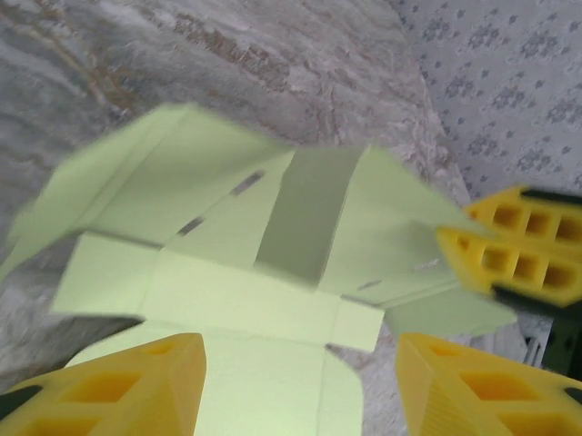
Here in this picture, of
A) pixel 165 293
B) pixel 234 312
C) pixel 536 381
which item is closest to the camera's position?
pixel 536 381

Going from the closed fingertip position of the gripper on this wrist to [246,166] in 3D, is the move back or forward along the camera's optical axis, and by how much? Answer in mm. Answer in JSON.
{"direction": "forward", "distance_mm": 38}

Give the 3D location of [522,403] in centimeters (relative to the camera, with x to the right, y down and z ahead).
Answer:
(3.7, 3.0, 5.8)

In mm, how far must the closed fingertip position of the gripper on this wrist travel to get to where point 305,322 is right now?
169

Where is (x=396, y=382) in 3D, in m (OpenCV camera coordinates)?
(0.095, 0.156, 0.336)

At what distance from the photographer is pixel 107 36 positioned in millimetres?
234

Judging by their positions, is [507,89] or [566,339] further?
[507,89]

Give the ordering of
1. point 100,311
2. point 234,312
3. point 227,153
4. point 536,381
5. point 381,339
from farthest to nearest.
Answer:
point 381,339, point 234,312, point 100,311, point 227,153, point 536,381

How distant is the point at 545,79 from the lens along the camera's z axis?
56.7cm

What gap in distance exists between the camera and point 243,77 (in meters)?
0.31

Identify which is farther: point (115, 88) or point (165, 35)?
point (165, 35)

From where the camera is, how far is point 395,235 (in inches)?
7.36

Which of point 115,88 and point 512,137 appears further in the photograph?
point 512,137

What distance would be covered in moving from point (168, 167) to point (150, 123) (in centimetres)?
2.3

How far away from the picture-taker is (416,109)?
1.848ft

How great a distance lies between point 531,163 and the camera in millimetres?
602

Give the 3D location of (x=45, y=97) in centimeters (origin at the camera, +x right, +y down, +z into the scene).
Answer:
(-14.0, -6.8, 19.7)

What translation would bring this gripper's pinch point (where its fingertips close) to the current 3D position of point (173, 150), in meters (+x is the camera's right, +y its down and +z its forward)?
(-0.041, -0.057, 0.023)

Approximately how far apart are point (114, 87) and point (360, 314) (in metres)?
0.24

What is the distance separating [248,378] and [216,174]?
0.502 feet

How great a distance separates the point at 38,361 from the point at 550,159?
703 millimetres

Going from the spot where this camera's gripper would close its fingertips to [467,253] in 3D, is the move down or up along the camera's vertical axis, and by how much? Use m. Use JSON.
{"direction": "up", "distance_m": 0.019}

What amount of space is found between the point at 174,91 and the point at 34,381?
231 millimetres

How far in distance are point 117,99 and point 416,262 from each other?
8.40 inches

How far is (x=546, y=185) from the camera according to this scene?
1.949ft

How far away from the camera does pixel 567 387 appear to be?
62 millimetres

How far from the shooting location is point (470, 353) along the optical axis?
75 mm
